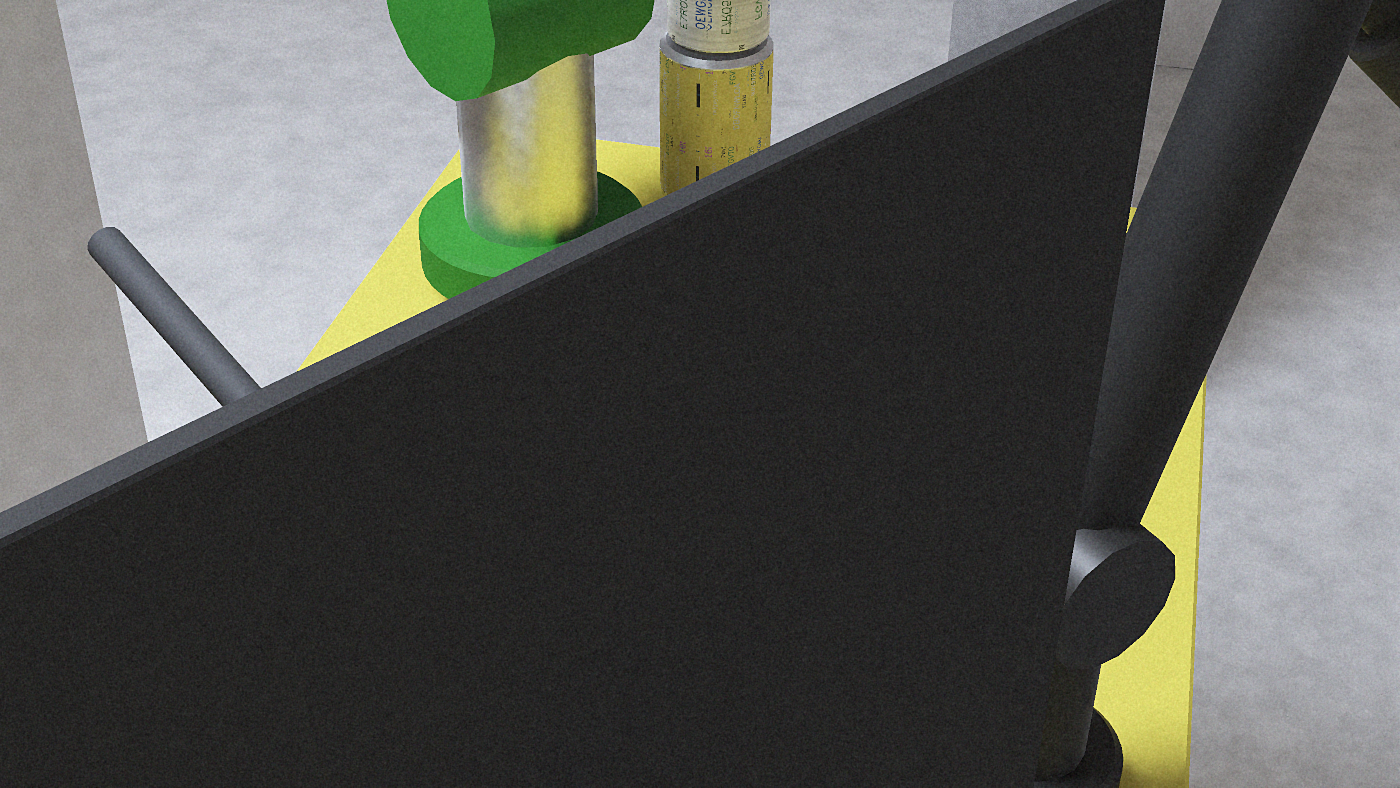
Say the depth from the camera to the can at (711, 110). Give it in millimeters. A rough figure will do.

1189

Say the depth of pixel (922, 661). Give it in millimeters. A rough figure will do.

549

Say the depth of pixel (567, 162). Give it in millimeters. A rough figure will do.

1108

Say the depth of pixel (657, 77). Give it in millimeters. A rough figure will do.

3108

